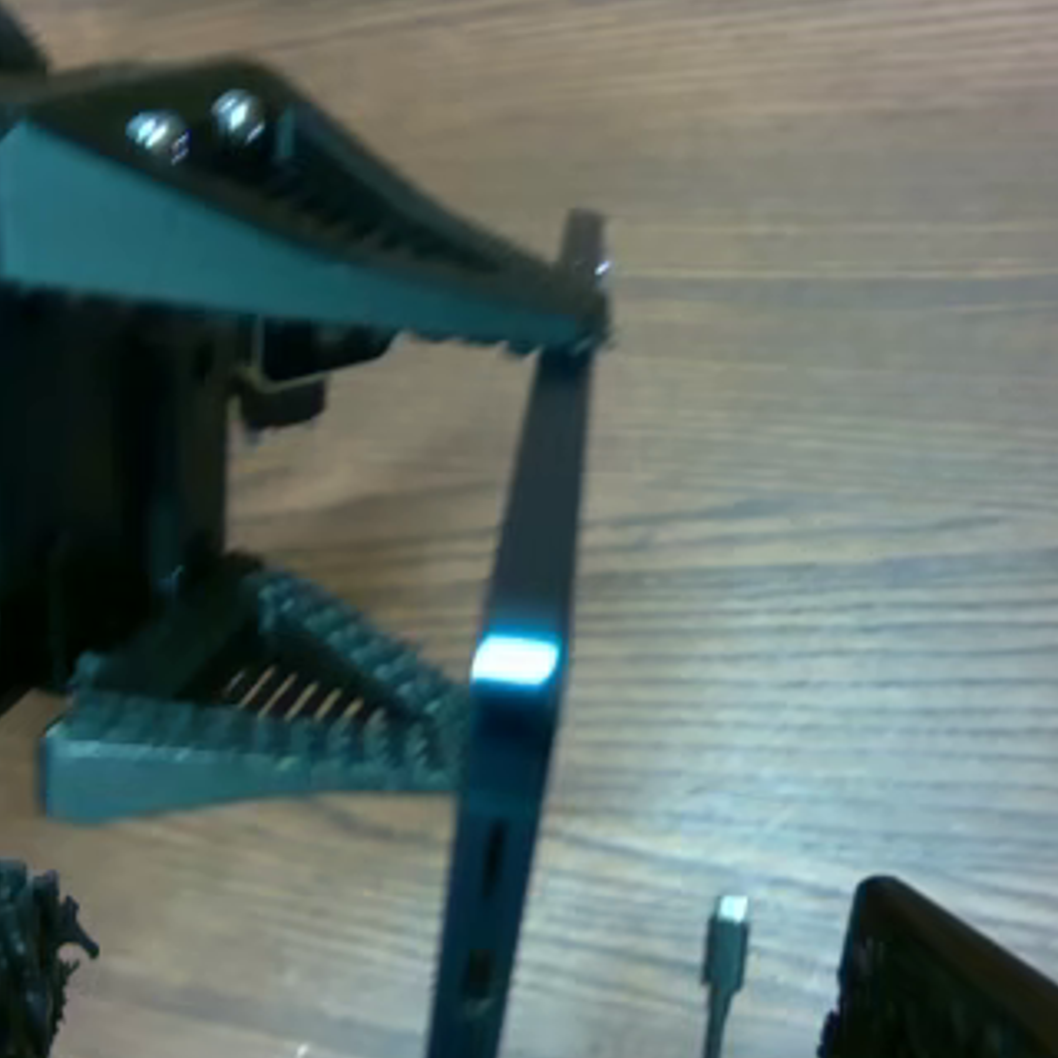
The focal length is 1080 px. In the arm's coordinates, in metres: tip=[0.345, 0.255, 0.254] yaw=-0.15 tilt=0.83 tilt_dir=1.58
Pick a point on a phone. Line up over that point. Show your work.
Phone: pixel (520, 705)
Where the gripper would land: (464, 929)
Gap right in the picture ≈ 0.008 m
Gap up in the picture ≈ 0.016 m
Picture right, in the arm's axes = (cos(yaw), sin(yaw)) = (cos(-0.15), sin(-0.15)) = (0.989, -0.149)
Picture up, in the arm's axes = (-sin(yaw), cos(yaw)) = (0.149, 0.989)
Move = gap right · picture right + gap up · picture up = 0.008 · (0.989, -0.149) + 0.016 · (0.149, 0.989) = (0.010, 0.015) m
Goal = tip + move = (0.345, 0.255) + (0.010, 0.015) = (0.355, 0.270) m
Distance to move = √(0.010² + 0.015²) = 0.018 m
Lined up before moving (within 0.02 m)? 0.018 < 0.02, so yes
